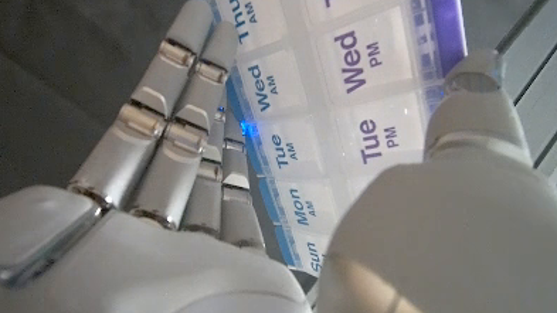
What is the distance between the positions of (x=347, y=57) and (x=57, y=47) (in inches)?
15.70

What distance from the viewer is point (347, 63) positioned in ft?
0.405

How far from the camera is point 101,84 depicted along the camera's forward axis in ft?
1.310

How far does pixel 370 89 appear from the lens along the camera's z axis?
124mm

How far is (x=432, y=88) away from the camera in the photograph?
115 millimetres

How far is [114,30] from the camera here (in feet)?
1.280

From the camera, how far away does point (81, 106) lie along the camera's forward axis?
395 mm

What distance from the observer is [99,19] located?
1.243 feet

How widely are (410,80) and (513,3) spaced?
82.5cm

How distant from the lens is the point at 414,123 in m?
0.123

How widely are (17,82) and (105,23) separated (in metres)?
0.127

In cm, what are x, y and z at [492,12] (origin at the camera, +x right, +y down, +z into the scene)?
(44.3, -28.1, 72.1)

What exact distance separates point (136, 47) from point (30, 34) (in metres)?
0.122

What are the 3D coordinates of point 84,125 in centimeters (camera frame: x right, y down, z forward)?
(-26.7, -4.0, 40.3)

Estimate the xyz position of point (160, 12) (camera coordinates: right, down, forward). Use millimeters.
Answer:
(-161, -182, 412)

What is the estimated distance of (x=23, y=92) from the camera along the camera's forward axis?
35.9cm
